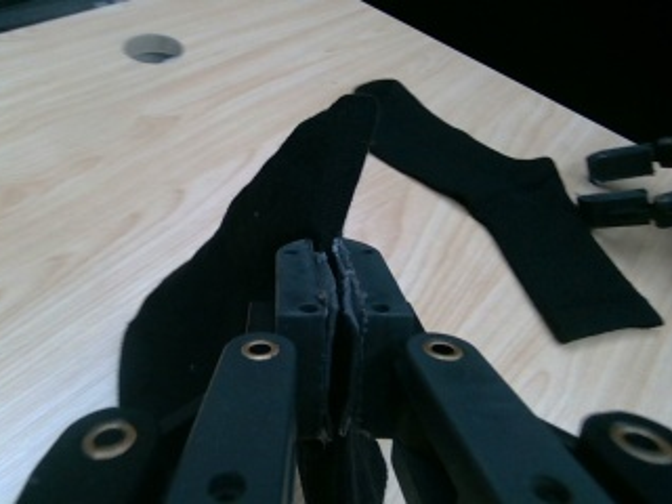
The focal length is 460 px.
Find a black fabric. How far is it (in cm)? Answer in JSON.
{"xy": [509, 192], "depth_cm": 32.9}
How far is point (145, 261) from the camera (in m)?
0.255
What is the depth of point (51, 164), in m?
0.292
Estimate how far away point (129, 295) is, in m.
0.241
